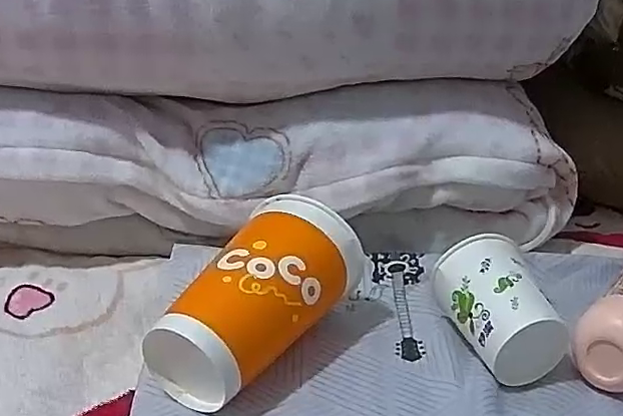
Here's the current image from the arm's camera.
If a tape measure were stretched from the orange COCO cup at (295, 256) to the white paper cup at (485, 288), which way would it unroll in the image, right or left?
Right
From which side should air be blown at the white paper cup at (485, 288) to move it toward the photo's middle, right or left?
Right
